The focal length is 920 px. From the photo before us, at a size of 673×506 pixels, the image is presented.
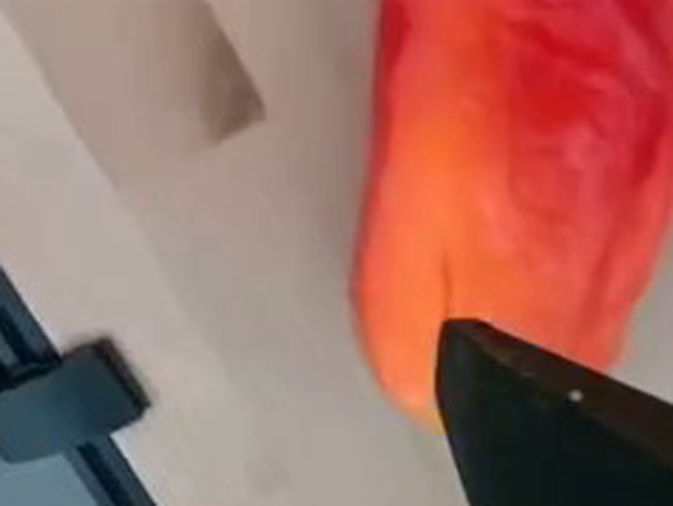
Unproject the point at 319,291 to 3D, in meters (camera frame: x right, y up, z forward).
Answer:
(-0.005, -0.009, 0.232)

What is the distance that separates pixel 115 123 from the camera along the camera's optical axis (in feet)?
0.723

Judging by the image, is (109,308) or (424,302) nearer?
(424,302)

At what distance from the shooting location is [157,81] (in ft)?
0.700

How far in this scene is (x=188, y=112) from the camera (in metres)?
0.216

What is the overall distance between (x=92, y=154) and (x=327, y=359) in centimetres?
7.9

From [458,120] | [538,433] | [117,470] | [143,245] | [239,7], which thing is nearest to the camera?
[538,433]

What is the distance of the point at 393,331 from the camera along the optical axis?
0.174 m

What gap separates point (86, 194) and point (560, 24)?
0.128m

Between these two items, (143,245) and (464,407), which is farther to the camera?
(143,245)

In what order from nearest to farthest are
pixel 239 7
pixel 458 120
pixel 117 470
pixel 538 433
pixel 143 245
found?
pixel 538 433, pixel 458 120, pixel 239 7, pixel 143 245, pixel 117 470

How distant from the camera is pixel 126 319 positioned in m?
0.246

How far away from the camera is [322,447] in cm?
25.3

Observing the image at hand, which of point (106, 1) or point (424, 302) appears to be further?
point (106, 1)

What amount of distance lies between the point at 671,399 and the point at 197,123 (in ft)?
0.404

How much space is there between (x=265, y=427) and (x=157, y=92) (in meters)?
0.097

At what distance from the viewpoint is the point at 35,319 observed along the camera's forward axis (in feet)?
0.832

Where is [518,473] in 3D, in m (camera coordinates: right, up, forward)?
(0.017, -0.021, 0.096)

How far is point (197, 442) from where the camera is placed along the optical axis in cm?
26.1

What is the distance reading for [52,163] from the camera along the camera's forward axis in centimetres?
22.8

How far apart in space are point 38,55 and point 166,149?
0.040 meters

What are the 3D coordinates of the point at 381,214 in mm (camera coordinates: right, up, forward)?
(7, 7, 164)

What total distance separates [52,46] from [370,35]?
77 mm
